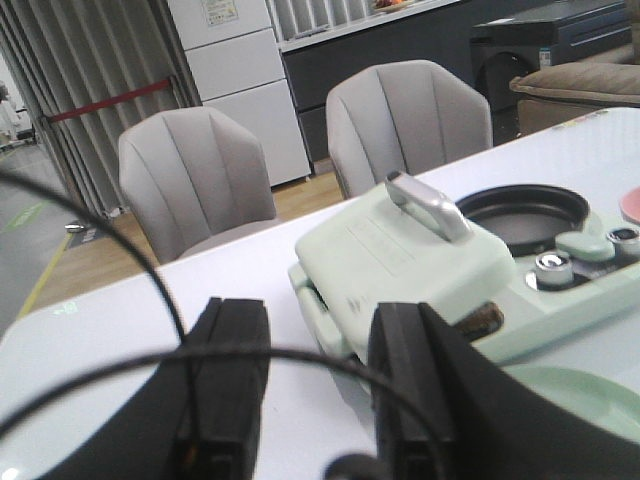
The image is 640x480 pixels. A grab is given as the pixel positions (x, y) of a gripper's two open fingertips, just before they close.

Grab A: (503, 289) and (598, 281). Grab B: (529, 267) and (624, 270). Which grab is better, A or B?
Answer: B

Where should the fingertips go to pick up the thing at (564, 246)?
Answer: [[526, 267], [626, 268]]

